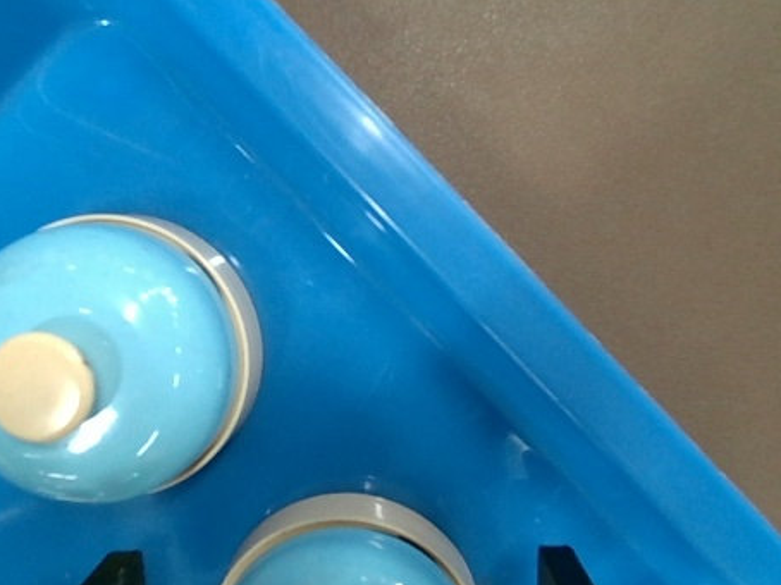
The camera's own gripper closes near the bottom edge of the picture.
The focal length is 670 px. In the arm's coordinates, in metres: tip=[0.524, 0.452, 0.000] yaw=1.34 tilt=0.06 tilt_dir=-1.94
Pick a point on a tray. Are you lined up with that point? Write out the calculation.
Tray: at (47, 61)
Spot straight below the gripper: (341, 560)
Gap right in the image ≈ -0.065 m
Gap up in the image ≈ 0.119 m
Image right, in the arm's axes = (cos(yaw), sin(yaw)) = (cos(1.34), sin(1.34)) = (0.229, 0.973)
Image up, in the arm's axes = (-sin(yaw), cos(yaw)) = (-0.973, 0.229)
Move = gap right · image right + gap up · image up = -0.065 · (0.229, 0.973) + 0.119 · (-0.973, 0.229) = (-0.131, -0.036) m
Target = tip + move = (0.524, 0.452) + (-0.131, -0.036) = (0.393, 0.416) m
Distance to move = √((-0.131)² + (-0.036)²) = 0.136 m
Lined up (within 0.02 m)? 0.136 ≥ 0.02, so no
